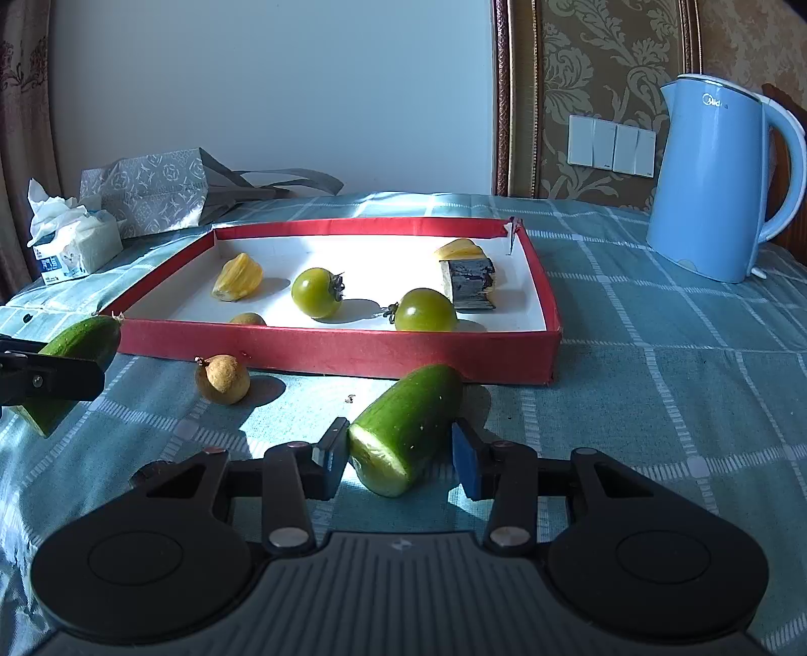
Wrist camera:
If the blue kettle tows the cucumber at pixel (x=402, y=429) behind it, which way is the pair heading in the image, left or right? Right
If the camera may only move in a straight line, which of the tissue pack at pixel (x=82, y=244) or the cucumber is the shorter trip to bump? The cucumber
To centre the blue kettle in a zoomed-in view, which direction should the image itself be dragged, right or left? Left
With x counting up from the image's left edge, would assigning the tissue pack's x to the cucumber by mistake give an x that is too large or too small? Too small
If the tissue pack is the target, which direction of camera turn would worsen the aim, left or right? Right
